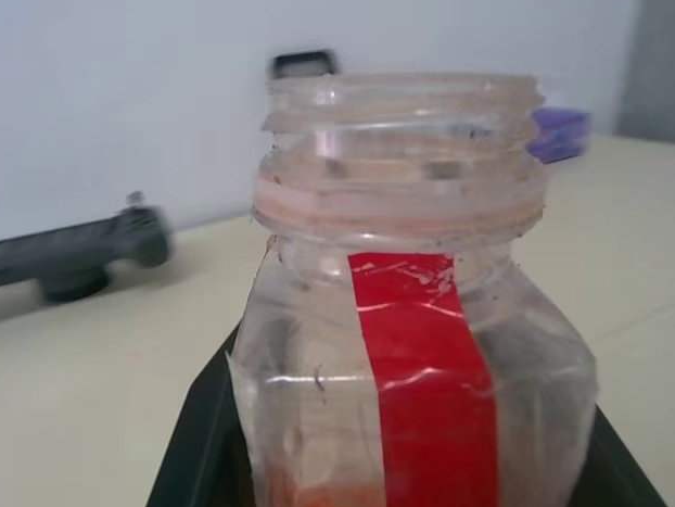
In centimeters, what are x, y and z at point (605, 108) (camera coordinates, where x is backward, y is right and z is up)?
(-83.3, 52.5, 28.6)

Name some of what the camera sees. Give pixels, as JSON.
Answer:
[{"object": "shiny red label strip", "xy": [427, 394]}]

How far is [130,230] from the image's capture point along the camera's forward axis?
0.377m

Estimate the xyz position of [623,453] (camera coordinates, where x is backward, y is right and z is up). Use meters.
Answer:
(-0.065, 0.044, -0.031)

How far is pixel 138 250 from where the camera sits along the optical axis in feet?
1.202

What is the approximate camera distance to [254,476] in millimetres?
65

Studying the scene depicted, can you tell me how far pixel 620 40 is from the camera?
0.805 meters

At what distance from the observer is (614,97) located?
834 millimetres

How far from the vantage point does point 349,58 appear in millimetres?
546

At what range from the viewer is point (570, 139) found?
0.642 meters

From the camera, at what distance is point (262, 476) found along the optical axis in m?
0.064
